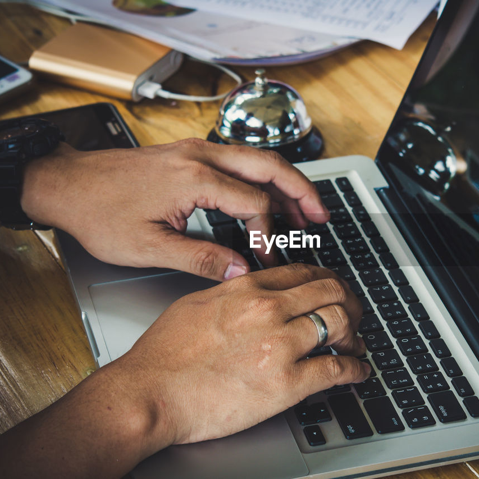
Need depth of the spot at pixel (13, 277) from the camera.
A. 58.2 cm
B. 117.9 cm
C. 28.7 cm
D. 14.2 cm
A.

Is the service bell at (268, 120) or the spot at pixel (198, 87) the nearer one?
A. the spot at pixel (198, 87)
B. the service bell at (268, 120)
B.

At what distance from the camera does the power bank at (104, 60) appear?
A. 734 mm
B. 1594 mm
A.

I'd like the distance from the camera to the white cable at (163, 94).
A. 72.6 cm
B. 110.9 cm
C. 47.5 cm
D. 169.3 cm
A.

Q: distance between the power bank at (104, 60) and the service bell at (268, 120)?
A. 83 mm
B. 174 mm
B.

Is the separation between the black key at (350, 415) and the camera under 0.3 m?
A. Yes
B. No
B.

